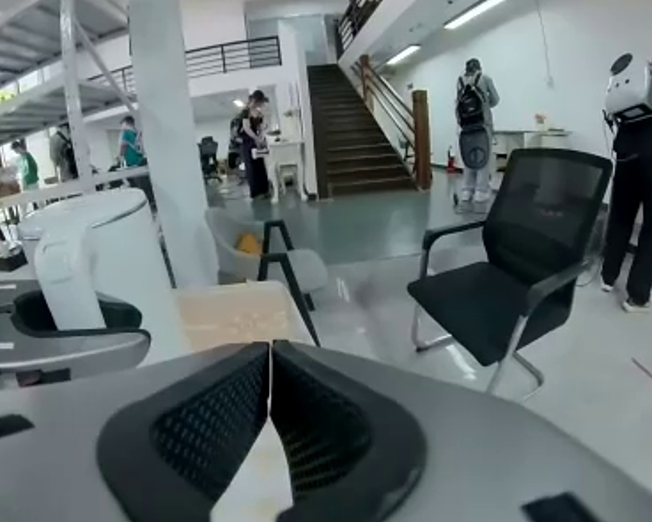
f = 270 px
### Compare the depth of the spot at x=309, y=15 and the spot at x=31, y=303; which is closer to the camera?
the spot at x=31, y=303

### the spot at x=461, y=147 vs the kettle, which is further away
the spot at x=461, y=147

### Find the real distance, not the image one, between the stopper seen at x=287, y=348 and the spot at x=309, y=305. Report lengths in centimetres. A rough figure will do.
There isn't a stopper in this view.

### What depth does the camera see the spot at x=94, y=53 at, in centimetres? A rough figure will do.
62 cm

